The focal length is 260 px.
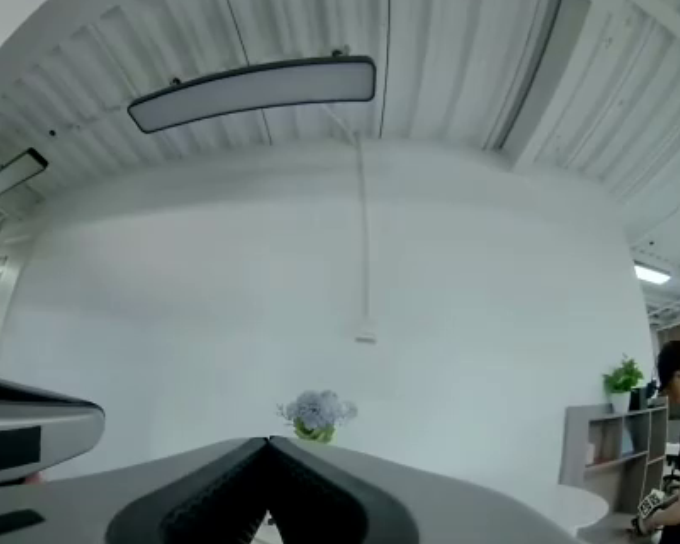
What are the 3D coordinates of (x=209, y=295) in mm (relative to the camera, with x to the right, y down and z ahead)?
(-658, 109, 1182)

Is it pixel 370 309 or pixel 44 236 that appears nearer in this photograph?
pixel 370 309

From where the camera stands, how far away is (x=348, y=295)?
120.7cm

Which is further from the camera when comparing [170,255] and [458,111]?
[458,111]

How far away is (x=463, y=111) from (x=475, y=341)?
1339mm

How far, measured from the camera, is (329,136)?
1.711 meters

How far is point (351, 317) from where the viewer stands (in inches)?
45.64

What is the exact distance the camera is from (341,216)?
4.632ft

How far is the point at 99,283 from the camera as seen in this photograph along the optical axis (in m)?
1.192

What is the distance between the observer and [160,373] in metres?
0.984

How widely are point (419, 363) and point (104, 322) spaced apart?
173.2cm

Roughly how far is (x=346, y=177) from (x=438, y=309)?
903mm

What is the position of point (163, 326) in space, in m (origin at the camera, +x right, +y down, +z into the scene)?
(-0.903, 0.265, 1.094)

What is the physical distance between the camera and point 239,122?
1.526 metres

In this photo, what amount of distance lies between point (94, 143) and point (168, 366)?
1.879 meters

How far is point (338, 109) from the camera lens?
152.4 cm
